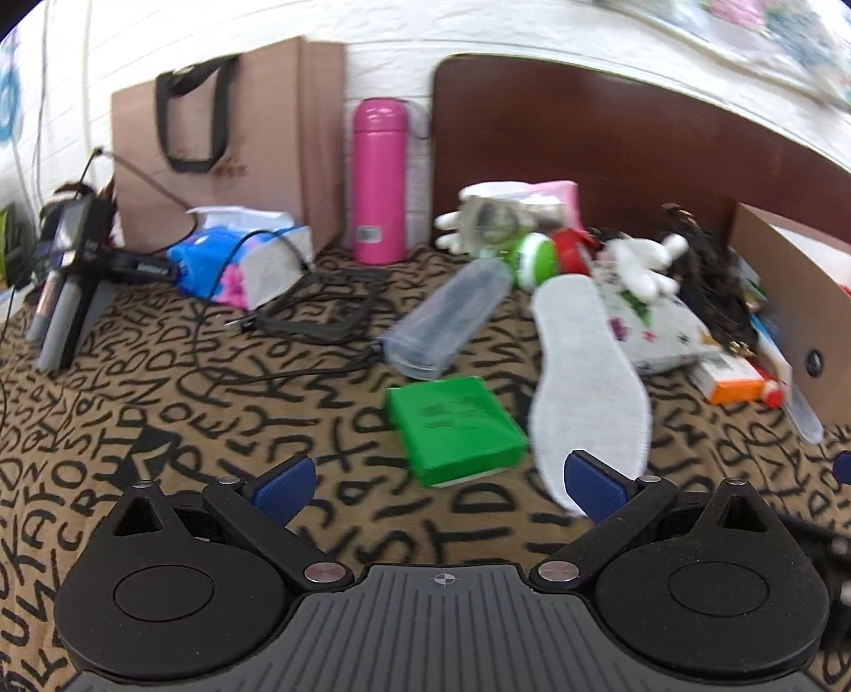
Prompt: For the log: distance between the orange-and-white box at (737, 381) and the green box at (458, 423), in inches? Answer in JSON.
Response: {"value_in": 9.1}

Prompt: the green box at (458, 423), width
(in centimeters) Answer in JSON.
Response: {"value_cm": 6.3}

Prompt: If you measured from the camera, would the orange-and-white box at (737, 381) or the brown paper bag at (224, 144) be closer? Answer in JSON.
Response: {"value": "orange-and-white box"}

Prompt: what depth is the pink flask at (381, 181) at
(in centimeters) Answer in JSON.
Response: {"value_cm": 40.7}

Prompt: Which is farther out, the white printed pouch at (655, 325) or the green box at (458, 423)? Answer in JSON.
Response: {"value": "white printed pouch"}

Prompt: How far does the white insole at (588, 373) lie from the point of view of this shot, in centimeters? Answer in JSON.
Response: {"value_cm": 25.7}

